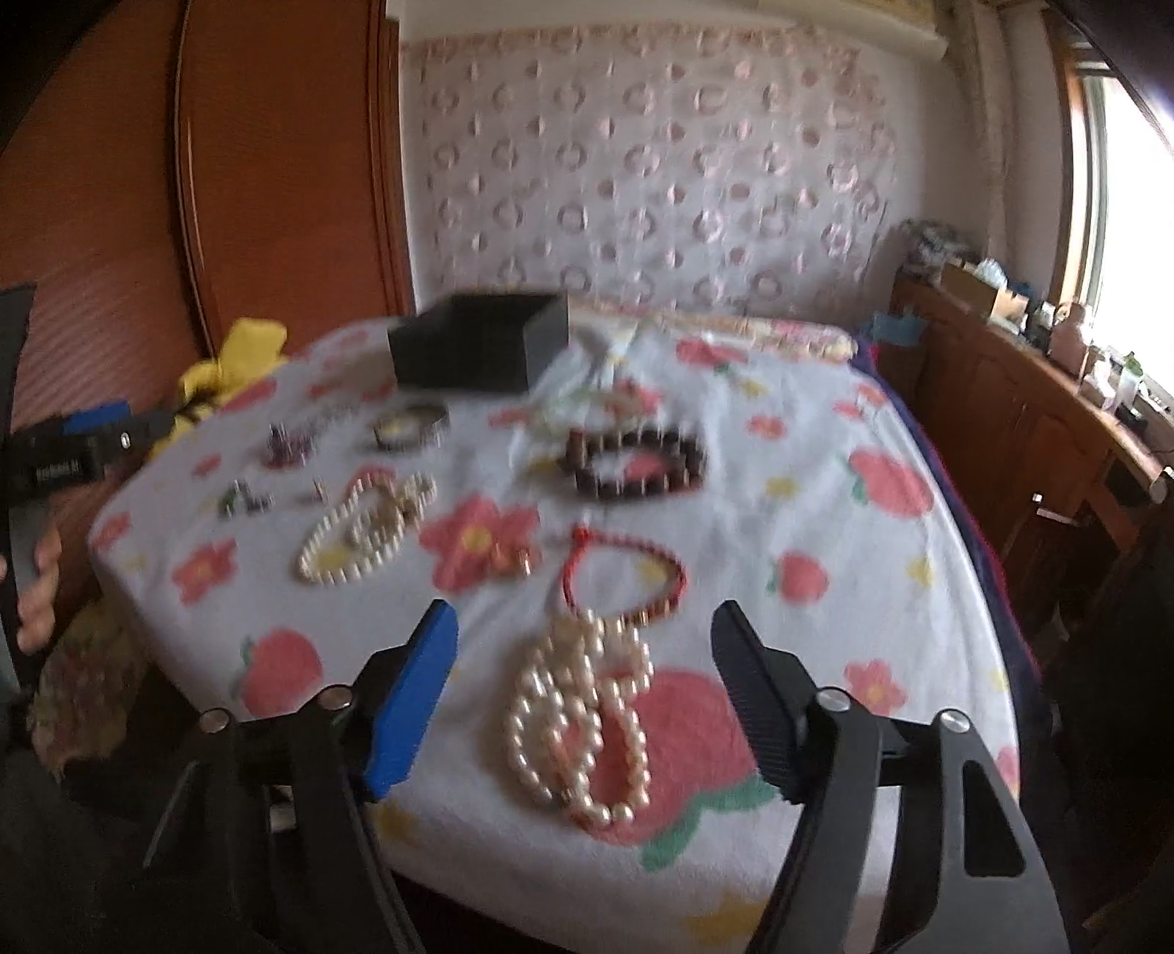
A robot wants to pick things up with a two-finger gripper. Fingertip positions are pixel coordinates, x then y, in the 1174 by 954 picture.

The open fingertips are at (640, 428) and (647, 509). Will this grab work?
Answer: Yes

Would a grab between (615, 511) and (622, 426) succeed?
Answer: Yes

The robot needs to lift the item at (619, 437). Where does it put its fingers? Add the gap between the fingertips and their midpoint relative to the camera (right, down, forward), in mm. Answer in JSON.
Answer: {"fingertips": [[533, 494], [629, 465]], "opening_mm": 63, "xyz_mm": [-1, -10, 265]}

